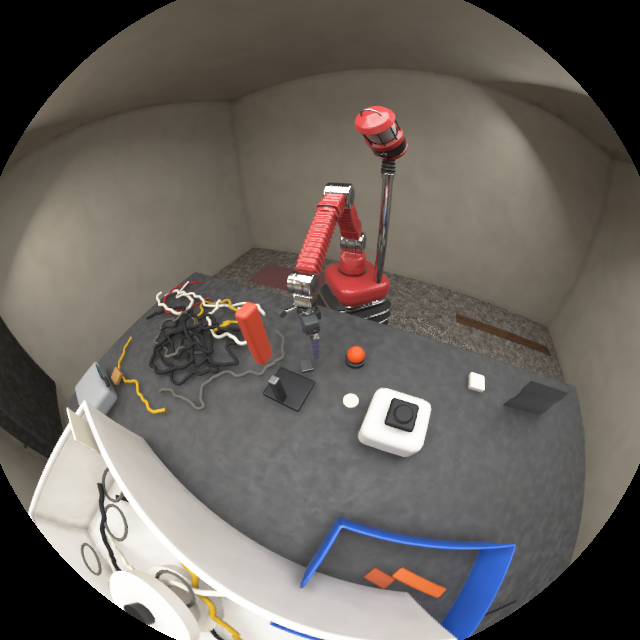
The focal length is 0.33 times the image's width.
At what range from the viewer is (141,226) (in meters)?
1.622

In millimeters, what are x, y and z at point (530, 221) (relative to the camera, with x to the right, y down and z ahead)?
(2349, -1099, 1323)

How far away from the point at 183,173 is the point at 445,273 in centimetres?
358.7

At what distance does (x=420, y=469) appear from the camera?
0.515m

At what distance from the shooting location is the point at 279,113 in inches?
68.75

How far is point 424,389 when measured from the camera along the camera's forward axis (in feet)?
2.402

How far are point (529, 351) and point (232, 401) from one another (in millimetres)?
2946

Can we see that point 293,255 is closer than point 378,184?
No

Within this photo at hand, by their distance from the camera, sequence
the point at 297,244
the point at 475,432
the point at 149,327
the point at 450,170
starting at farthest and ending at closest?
the point at 297,244
the point at 450,170
the point at 149,327
the point at 475,432

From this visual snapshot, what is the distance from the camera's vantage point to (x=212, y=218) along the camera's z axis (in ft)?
8.322

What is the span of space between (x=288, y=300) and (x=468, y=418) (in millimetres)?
1047

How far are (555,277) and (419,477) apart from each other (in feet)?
9.942

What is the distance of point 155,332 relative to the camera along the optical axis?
3.342 ft

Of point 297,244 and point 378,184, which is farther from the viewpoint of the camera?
point 297,244

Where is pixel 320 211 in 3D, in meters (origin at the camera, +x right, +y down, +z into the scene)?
(0.002, -0.357, 0.633)

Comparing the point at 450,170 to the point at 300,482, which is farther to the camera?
the point at 450,170

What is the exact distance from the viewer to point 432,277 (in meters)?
2.473

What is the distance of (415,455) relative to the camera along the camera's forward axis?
55.4cm

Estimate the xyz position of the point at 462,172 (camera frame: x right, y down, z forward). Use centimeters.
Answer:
(149.0, -154.2, 146.9)

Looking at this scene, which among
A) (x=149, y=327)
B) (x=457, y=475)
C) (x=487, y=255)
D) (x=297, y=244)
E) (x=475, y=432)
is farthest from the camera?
(x=297, y=244)

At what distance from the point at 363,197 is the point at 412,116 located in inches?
46.64

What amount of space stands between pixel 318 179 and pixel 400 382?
100.28 inches

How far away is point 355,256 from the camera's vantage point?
3.654ft
